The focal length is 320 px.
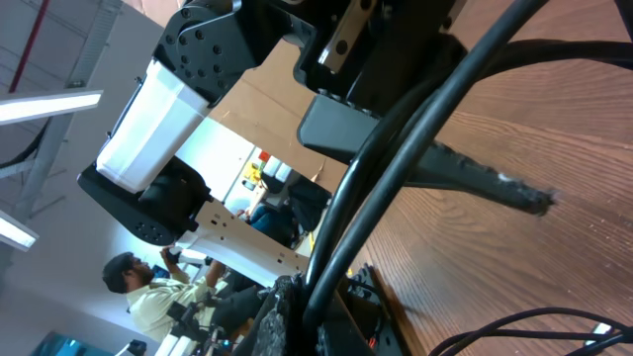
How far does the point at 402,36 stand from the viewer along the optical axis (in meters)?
0.142

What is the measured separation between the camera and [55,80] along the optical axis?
3.194 meters

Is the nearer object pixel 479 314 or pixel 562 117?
pixel 479 314

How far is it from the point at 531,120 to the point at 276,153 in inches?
27.24

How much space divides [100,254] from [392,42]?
503.6 centimetres

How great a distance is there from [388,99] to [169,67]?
0.176 m

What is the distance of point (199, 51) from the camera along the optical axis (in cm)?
21.9

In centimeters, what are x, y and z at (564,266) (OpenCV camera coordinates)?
(26.4, 9.5, 33.6)

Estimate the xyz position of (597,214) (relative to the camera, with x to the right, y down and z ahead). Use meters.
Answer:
(0.298, 0.039, 0.334)

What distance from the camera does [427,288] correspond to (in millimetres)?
496

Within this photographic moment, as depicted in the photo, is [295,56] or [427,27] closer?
[427,27]

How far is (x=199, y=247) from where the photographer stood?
417 millimetres

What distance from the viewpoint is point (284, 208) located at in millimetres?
3955

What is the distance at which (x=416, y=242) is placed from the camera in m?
0.580

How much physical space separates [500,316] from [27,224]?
5.203 m

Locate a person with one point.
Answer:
(148, 296)

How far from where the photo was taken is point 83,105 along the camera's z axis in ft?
10.955

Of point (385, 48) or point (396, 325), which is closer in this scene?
point (385, 48)
